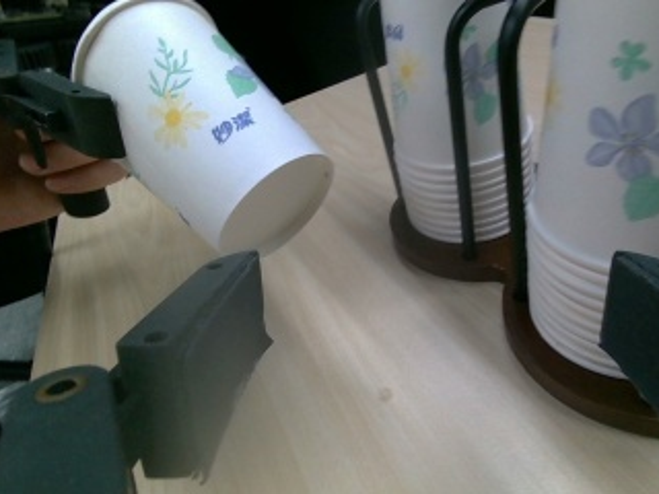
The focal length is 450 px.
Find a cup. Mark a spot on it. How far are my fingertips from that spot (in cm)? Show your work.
Where the fingertips would meet: pixel (428, 272), depth ≈ 11.2 cm
Cup: pixel (225, 157), depth ≈ 14.5 cm
Ahead = object depth - fingertip depth = 14.5 - 11.2 = 3.3 cm
Right of the fingertips ≈ -6.3 cm
Down from the fingertips ≈ -3.5 cm
Total distance = sqrt(ahead^2 + right^2 + down^2) = sqrt(3.3^2 + (-6.3)^2 + (-3.5)^2) = 7.9 cm
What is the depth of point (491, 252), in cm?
22.3
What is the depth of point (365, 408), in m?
0.183
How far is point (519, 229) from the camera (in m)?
0.171
